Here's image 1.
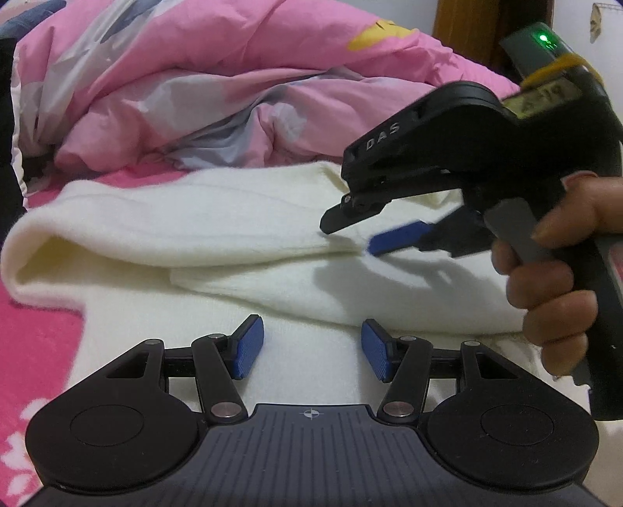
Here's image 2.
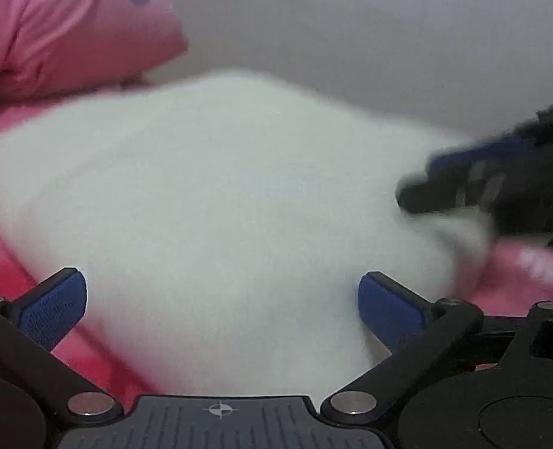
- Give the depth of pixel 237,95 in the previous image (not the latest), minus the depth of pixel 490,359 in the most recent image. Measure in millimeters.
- 212 mm
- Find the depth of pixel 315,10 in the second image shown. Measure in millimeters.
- ~1005 mm
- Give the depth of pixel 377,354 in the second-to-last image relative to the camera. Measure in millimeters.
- ~115 mm
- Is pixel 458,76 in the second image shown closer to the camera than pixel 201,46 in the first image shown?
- No
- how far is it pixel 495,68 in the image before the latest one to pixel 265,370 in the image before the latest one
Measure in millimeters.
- ~2816 mm
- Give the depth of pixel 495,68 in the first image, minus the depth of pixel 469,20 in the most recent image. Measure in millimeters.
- 936 mm
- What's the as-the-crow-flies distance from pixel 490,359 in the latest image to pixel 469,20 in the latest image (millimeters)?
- ~916 mm
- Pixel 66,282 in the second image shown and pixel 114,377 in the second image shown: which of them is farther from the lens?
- Pixel 114,377 in the second image shown
